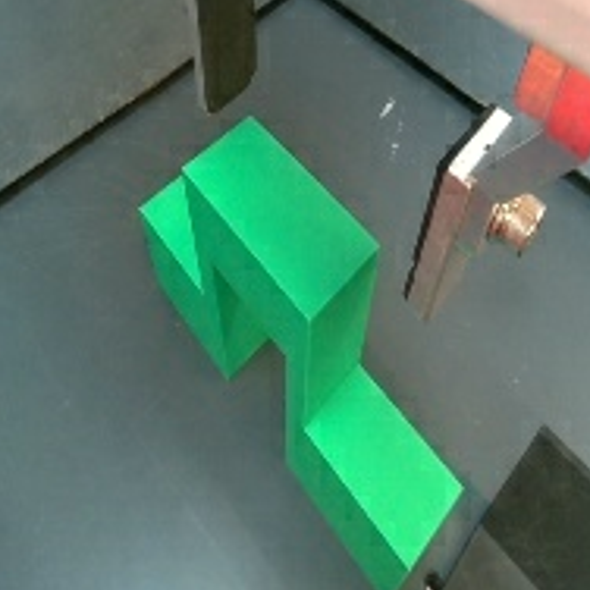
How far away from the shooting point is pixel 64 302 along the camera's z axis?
10.05 inches

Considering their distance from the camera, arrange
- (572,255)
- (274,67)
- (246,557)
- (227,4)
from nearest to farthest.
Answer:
(227,4) → (246,557) → (572,255) → (274,67)

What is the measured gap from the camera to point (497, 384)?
0.241m

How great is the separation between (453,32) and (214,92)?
0.225 m

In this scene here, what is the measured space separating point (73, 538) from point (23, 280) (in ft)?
0.370

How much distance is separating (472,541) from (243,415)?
0.105m

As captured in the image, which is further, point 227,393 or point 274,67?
point 274,67

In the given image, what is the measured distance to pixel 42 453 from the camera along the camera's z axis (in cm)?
22.0

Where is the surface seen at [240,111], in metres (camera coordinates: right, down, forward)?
(-0.037, -0.092, 0.323)

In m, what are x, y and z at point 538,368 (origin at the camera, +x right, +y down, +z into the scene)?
(0.120, 0.027, 0.245)

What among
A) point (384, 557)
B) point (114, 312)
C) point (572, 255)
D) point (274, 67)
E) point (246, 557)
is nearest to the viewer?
point (384, 557)

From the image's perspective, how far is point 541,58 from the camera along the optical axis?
87 mm

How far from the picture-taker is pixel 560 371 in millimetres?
245

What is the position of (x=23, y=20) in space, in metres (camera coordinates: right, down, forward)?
(-0.159, -0.120, 0.278)

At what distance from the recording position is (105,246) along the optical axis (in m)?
0.272

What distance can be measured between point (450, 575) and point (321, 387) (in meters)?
0.081

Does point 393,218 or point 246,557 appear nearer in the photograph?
point 246,557

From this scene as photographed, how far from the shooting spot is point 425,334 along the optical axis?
253 millimetres

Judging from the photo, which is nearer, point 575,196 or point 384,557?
point 384,557

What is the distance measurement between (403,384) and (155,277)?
0.135 metres

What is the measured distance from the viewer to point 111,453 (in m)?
0.221

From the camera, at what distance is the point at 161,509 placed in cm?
21.1
